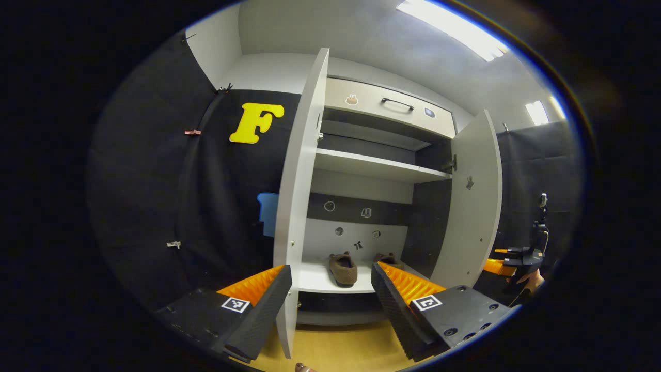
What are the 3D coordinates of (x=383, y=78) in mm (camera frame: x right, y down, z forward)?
(579, -1348, 1325)

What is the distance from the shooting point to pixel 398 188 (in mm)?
709

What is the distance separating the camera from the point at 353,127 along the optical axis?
60.0 cm

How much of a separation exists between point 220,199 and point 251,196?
197 mm

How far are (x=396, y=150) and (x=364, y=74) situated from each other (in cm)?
130.2

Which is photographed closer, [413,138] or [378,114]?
[378,114]

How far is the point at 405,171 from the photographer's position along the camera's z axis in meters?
0.512

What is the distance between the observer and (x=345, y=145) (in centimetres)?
71.8

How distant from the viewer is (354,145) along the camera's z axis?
0.720m

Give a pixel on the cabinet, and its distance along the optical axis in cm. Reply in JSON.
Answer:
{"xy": [379, 134], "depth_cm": 62.3}

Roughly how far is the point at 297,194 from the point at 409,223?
0.677m

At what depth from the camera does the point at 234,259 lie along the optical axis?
808 millimetres

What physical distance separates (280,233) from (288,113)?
103.1 centimetres

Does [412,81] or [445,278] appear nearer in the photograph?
[445,278]

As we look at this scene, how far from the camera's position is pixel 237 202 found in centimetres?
83.9

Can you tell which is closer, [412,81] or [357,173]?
[357,173]

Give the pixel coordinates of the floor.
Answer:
(335, 349)

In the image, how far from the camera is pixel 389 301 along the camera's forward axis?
84 millimetres

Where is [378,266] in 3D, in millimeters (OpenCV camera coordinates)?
(45, 81, 133)
